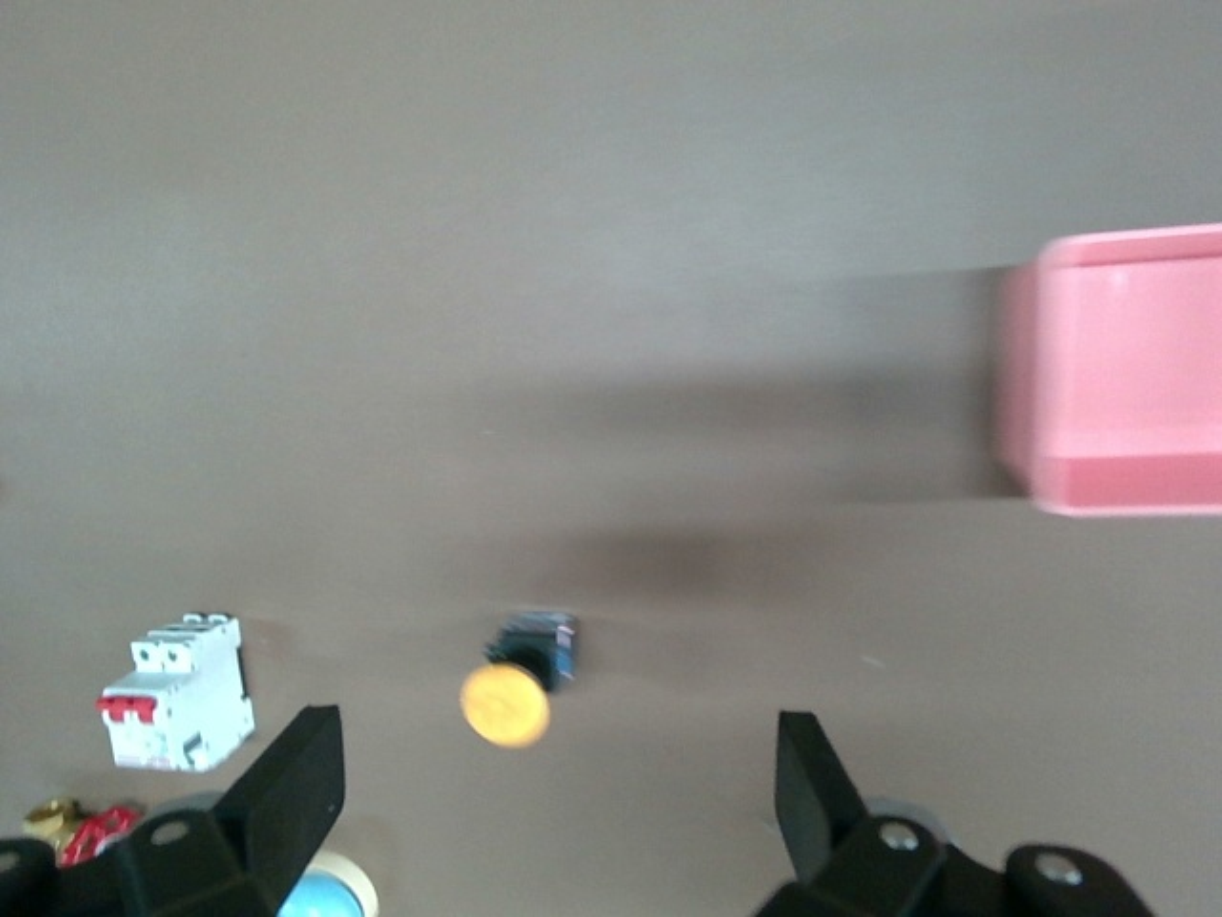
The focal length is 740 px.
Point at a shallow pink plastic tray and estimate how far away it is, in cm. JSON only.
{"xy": [1110, 396], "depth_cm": 34.7}
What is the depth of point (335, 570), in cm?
42.2
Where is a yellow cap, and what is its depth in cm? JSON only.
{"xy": [506, 707], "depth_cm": 33.5}
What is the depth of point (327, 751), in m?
0.144
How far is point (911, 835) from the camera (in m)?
0.103
